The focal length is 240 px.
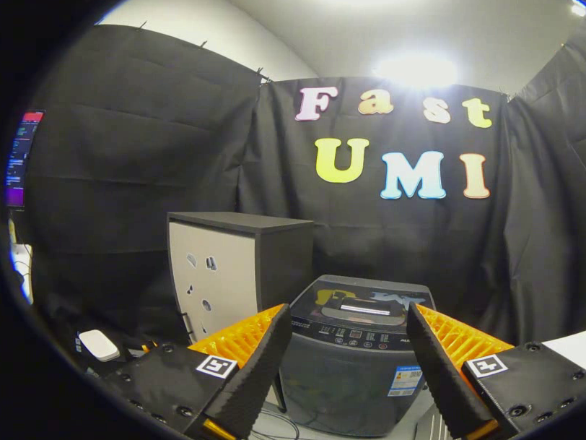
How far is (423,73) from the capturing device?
6.258 feet

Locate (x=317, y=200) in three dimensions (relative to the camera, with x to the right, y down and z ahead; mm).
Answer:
(135, -127, 1338)

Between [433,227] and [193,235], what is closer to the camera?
[193,235]

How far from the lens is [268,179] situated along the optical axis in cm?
139.2

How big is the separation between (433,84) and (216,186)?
1.55 meters

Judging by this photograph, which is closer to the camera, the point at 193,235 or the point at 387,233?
the point at 193,235

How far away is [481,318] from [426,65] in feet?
9.66

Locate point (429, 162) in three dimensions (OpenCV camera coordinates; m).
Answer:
(0.726, -0.368, 1.091)

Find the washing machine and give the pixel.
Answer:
[356,357]

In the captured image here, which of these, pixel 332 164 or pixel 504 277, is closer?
pixel 504 277

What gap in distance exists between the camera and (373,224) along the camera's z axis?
120.5cm

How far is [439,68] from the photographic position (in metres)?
1.78

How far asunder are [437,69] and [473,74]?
1.548 ft

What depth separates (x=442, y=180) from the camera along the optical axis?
1.06m

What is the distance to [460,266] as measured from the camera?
3.296ft

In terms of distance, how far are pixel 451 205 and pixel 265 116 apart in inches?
51.39

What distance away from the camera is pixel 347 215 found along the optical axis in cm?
126.9

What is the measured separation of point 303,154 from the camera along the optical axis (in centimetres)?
137.7

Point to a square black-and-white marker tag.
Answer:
(216,366)

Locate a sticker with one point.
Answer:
[405,381]
